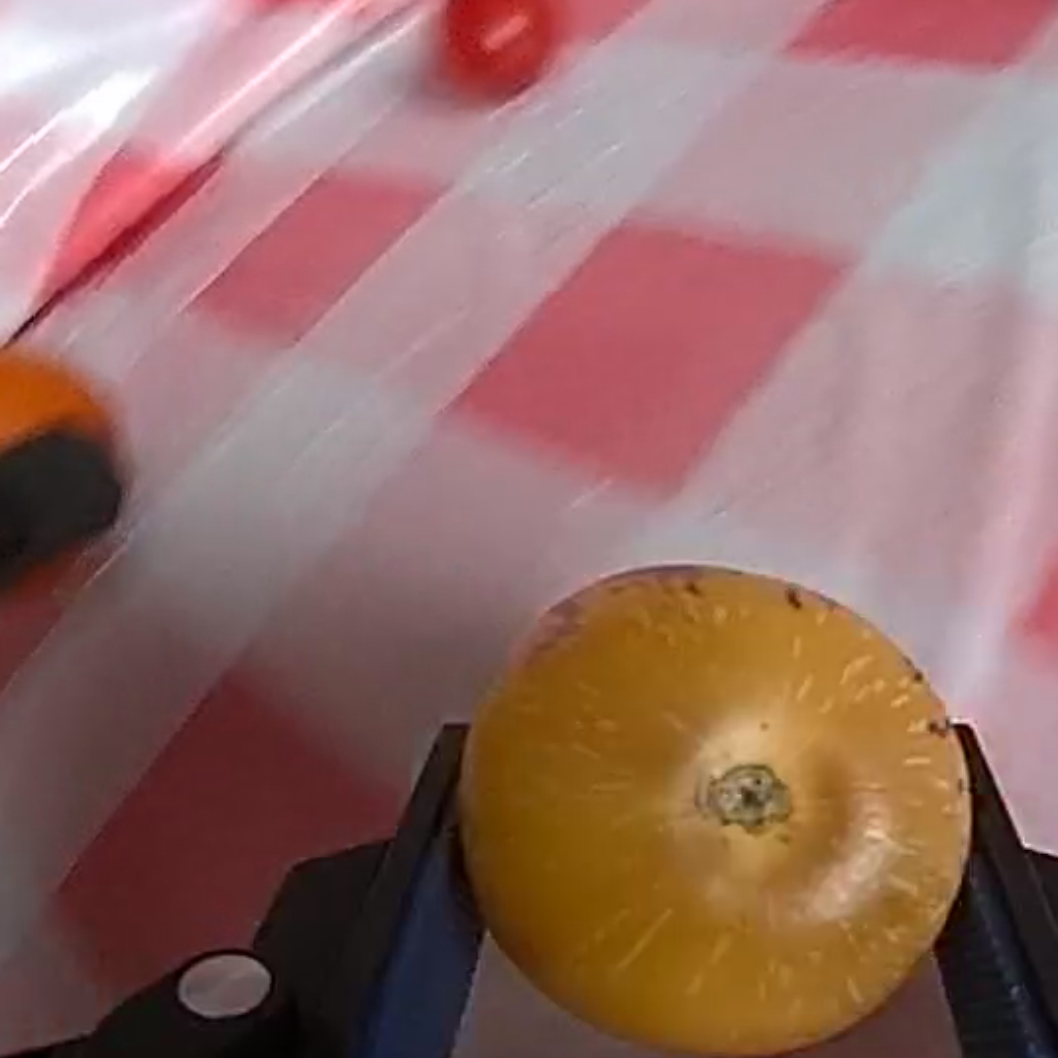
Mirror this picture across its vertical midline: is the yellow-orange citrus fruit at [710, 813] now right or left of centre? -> Left.
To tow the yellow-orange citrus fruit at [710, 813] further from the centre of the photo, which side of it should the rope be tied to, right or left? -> Right.
